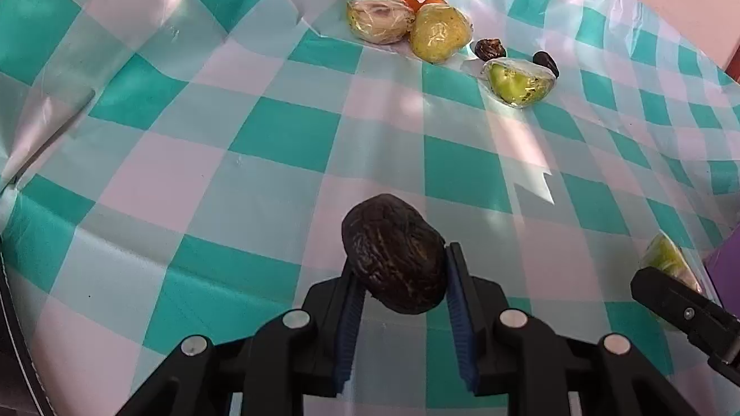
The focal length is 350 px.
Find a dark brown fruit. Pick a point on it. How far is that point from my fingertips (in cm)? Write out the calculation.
Where the fingertips would meet: pixel (406, 259), depth: about 13.1 cm
Dark brown fruit: pixel (394, 252), depth: about 9.6 cm
Ahead = object depth - fingertip depth = 9.6 - 13.1 = -3.5 cm
Right of the fingertips: about -0.3 cm
Down from the fingertips: about -1.1 cm
Straight-line distance = sqrt(ahead^2 + right^2 + down^2) = sqrt((-3.5)^2 + (-0.3)^2 + (-1.1)^2) = 3.7 cm
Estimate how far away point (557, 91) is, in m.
0.378
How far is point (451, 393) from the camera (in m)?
0.116
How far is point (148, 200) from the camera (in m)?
0.131
